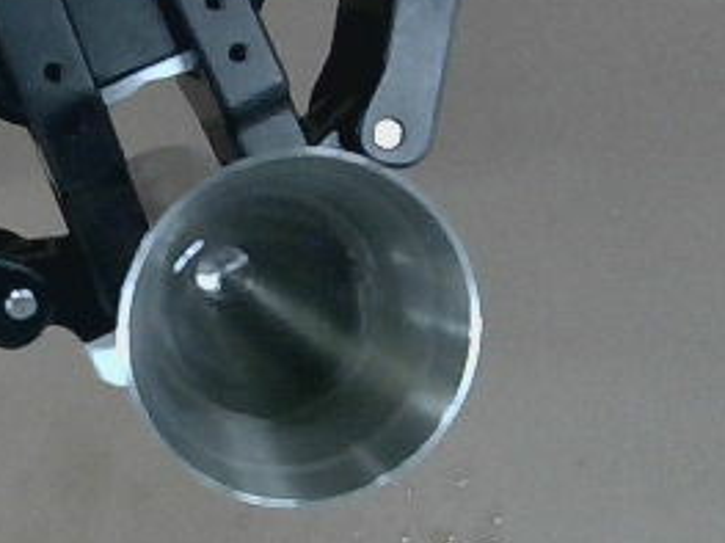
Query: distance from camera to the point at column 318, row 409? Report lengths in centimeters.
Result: Roughly 18.5 cm from the viewpoint.
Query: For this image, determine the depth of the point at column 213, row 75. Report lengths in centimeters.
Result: 19.5 cm or so.
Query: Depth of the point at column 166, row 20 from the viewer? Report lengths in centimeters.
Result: 19.5 cm from the camera.
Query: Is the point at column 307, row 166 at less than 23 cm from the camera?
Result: yes
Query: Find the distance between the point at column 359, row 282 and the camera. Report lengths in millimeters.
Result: The depth is 189 mm.
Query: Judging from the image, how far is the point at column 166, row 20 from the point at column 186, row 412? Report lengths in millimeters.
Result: My estimate is 63 mm.
